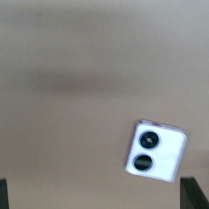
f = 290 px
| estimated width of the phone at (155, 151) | 8.4 centimetres. |
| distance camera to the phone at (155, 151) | 44.7 centimetres. |
